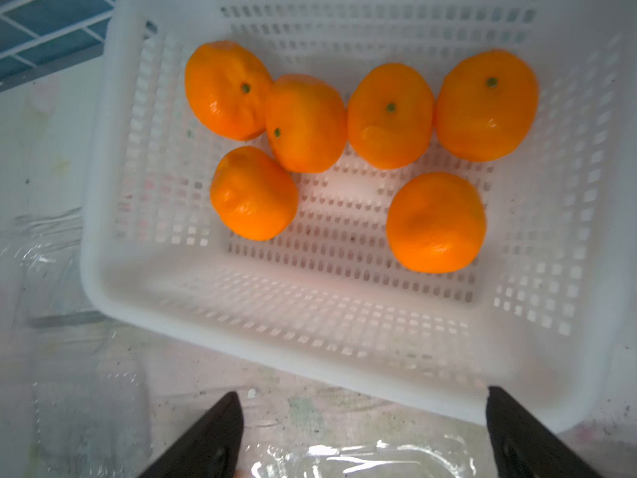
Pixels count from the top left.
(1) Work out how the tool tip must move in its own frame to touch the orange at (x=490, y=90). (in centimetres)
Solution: Right 9.0 cm, then up 9.4 cm, then forward 14.8 cm
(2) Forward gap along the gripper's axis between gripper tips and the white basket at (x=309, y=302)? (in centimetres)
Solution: 13.0 cm
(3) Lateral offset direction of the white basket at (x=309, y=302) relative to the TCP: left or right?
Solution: Left
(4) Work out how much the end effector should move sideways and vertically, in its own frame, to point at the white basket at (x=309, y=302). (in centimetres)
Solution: Left 4.3 cm, then down 6.2 cm
